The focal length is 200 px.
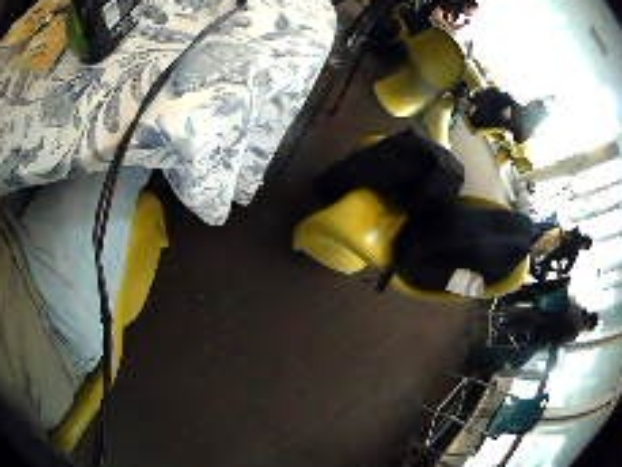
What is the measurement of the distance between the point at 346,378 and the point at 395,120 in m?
1.71

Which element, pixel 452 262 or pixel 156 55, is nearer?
pixel 156 55

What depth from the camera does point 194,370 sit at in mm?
779

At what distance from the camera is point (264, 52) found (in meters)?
0.19

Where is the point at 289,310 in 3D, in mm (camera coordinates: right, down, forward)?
(-100, 373, 954)

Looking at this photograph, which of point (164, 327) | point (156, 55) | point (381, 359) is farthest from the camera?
point (381, 359)

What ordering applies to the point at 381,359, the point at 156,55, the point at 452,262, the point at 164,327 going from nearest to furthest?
the point at 156,55 → the point at 452,262 → the point at 164,327 → the point at 381,359

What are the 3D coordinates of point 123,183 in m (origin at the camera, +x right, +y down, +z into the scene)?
(-0.333, -0.082, 0.269)

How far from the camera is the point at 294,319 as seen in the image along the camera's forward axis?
0.95m

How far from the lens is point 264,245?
0.97 metres

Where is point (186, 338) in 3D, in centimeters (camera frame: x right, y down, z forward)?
(-56.5, 50.0, 79.6)

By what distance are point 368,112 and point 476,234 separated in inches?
46.24

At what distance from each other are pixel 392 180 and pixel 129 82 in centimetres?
68.0

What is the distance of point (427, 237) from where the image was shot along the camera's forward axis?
54.2 centimetres

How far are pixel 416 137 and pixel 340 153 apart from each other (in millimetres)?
603

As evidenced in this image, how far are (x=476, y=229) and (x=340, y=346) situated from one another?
0.84 meters

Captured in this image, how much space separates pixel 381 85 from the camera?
1.28 metres

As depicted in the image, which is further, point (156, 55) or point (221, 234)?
point (221, 234)

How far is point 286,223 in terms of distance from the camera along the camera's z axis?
1008 millimetres

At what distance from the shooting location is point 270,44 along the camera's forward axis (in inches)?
7.69

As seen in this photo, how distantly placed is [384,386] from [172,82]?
1.52 meters

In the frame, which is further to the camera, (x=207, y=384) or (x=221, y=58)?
(x=207, y=384)

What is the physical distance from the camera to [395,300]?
3.692ft
